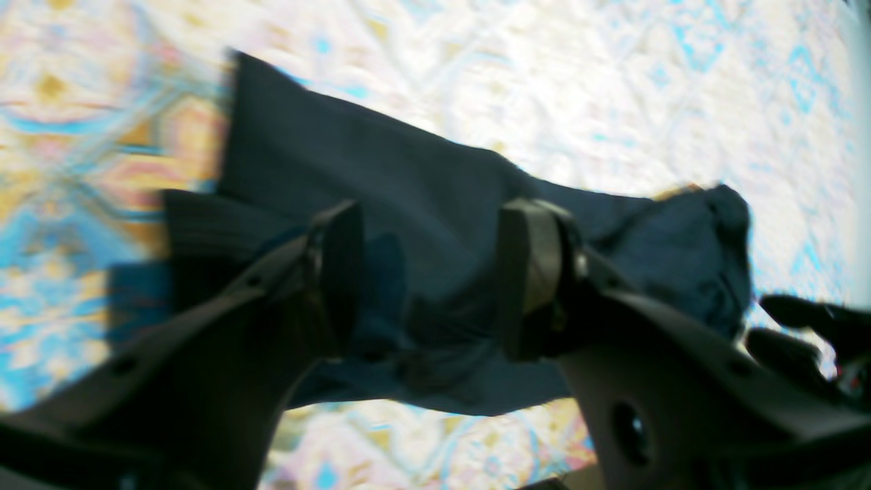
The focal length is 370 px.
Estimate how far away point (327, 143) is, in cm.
21.5
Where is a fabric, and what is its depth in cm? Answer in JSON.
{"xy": [318, 152], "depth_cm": 21.3}
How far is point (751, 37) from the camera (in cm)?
42.1
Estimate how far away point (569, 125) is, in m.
0.30
